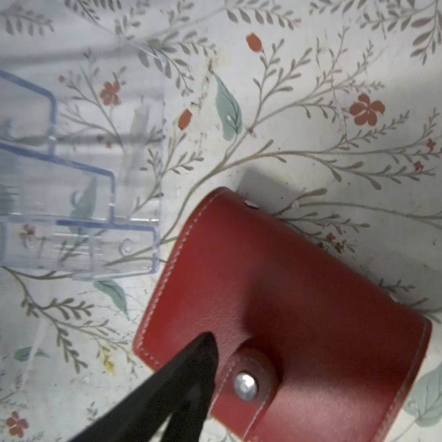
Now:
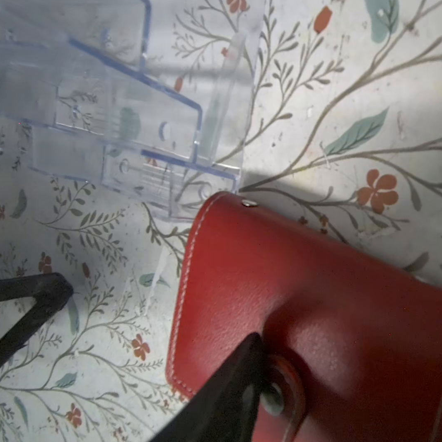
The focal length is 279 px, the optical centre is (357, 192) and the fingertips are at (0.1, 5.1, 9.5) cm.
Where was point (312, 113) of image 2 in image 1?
[180, 193]
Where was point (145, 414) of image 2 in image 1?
out of view
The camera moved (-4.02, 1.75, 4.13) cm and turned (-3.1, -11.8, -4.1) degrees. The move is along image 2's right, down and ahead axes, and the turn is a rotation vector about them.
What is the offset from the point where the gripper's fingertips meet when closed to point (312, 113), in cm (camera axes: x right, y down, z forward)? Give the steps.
Match in image 1: (180, 193)
Lens distortion: small
Without the rotation = (180, 193) rotated by (3.1, 11.8, 4.1) degrees = (253, 169)
Shift in x = 253 − 312 = -59 px
Pixels from centre = 253 − 357 = -104 px
Depth = (focal length × move right − pixels from centre × move ahead) / shift = (279 × (-4.02) − (-104) × 4.13) / (-59) = (-1121.58 − (-429.52)) / (-59) = -692.06 / (-59) = 11.7 cm
Right of the camera ≈ -1.9 cm
Down from the camera ≈ -3.1 cm
From the fingertips = (right, down, depth) − fingertips = (-1.9, -3.1, 11.7) − (0.1, 5.1, 9.5) = (-2.0, -8.2, 2.2) cm
Between the fingers? no
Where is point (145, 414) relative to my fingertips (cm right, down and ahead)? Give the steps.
Match in image 1: out of view, so can't triangulate
Depth ≈ 15.8 cm
Right of the camera ≈ -12.1 cm
Down from the camera ≈ 11.8 cm
From the fingertips = (right, down, depth) − fingertips = (-12.1, 11.8, 15.8) − (0.1, 5.1, 9.5) = (-12.2, 6.7, 6.3) cm
Between the fingers? no
